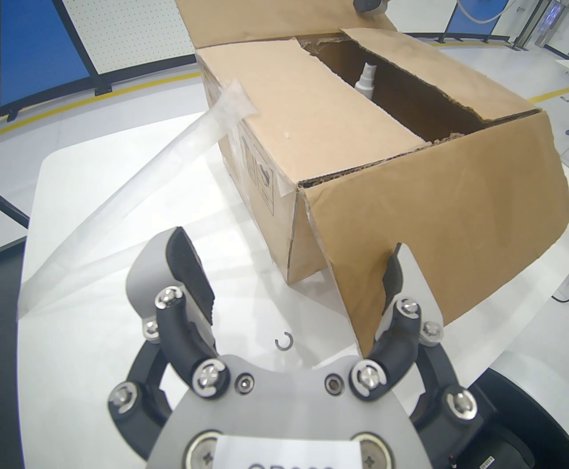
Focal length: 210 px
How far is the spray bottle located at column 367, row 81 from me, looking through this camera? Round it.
26 centimeters

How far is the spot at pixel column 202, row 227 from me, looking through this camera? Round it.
29 centimeters

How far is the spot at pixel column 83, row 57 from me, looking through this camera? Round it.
146 centimeters

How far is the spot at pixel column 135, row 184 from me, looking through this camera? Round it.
18 centimeters

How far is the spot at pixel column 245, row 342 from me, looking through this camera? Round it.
22 centimeters

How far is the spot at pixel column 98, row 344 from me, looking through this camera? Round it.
21 centimeters

